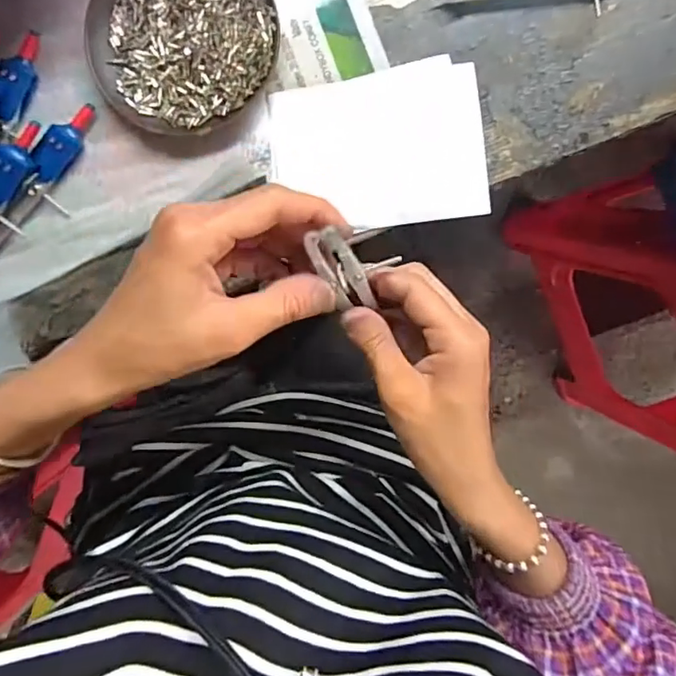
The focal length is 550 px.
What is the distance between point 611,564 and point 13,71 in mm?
473

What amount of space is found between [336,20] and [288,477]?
0.958ft

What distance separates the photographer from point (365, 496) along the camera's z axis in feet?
1.283

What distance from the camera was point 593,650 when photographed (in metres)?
0.322

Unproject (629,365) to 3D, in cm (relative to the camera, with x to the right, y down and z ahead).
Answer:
(50.8, 3.4, 98.3)

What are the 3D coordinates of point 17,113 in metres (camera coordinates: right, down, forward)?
(-0.206, -0.146, 0.329)

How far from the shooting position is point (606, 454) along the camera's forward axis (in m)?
1.010

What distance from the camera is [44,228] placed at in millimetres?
348

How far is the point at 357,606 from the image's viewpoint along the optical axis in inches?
11.82

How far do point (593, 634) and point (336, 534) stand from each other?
0.145 m

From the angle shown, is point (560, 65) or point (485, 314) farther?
point (485, 314)

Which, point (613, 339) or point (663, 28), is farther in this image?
point (613, 339)

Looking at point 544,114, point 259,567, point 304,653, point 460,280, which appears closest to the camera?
point 304,653

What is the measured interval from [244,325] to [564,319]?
2.284ft

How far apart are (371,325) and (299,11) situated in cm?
20.1

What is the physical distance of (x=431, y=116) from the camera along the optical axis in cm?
32.8

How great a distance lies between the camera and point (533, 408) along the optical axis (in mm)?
1001

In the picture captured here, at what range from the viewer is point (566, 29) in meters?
0.309

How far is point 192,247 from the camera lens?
0.747 feet

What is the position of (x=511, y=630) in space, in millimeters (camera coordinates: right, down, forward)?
(101, 164, 352)

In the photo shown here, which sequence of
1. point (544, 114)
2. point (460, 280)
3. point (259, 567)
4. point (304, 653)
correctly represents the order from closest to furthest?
point (304, 653) < point (259, 567) < point (544, 114) < point (460, 280)

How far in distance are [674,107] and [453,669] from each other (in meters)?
0.324

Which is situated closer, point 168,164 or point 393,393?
point 393,393
